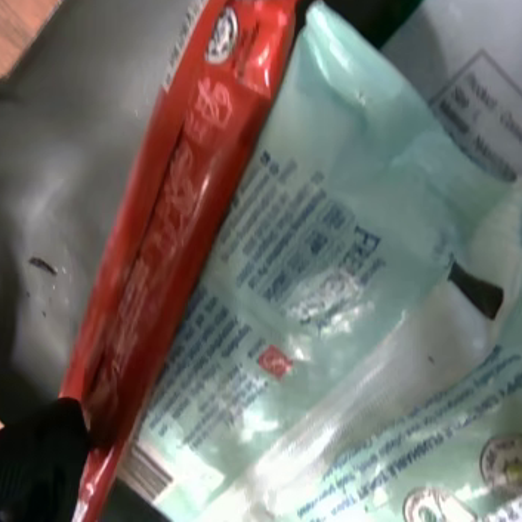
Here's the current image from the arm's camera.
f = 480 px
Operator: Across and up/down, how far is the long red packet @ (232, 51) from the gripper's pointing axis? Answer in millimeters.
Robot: The sideways and vertical offset from the gripper's axis to the long red packet @ (232, 51) is 10 mm to the left and 68 mm up.
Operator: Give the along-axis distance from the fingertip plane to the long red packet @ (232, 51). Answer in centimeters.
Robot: About 0.7 cm, forward only.
